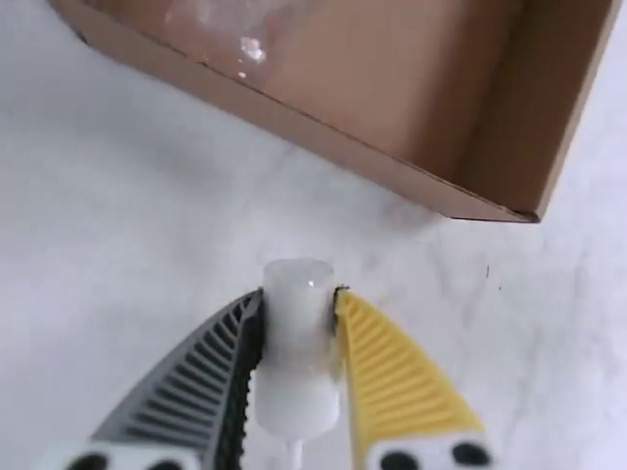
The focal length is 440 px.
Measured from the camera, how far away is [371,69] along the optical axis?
0.190 m

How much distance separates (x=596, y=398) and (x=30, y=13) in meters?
0.304

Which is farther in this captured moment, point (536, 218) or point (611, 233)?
point (611, 233)

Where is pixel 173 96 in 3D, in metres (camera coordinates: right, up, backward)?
(-0.054, 0.053, -0.172)

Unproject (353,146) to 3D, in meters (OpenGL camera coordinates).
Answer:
(0.013, 0.028, -0.140)

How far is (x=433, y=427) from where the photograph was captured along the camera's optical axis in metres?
0.083

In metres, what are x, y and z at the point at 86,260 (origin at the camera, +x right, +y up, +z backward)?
(-0.083, -0.009, -0.163)

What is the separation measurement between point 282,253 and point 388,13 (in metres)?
0.112

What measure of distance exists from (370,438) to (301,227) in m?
0.111

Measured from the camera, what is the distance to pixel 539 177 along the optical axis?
0.492 feet

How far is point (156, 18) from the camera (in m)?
0.167

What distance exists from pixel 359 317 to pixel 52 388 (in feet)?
0.389

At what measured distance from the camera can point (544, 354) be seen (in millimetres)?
218

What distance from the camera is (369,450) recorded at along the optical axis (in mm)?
79

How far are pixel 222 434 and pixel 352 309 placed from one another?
50 millimetres

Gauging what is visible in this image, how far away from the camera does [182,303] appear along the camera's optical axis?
6.79 inches

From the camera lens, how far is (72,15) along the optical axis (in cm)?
12.7

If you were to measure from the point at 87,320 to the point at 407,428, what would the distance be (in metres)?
0.128

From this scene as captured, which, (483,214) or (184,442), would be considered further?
(483,214)

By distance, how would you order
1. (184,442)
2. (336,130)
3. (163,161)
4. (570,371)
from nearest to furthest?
(184,442), (336,130), (163,161), (570,371)

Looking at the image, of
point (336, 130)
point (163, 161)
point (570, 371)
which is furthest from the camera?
point (570, 371)

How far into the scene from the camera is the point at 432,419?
8.5cm

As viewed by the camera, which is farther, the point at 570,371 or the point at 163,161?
the point at 570,371
